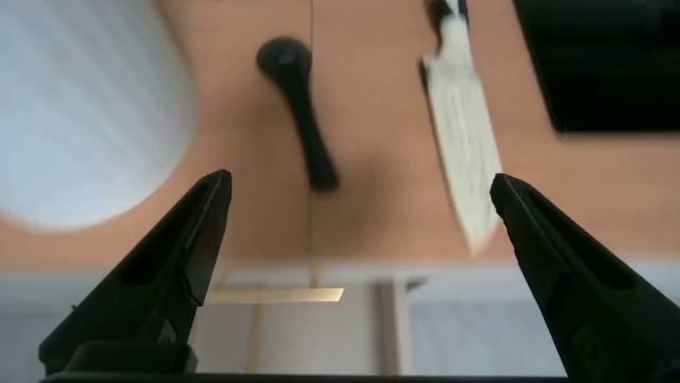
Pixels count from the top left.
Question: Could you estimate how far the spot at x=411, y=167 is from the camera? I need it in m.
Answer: 0.27 m.

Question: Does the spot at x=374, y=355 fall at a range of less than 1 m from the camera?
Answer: Yes.

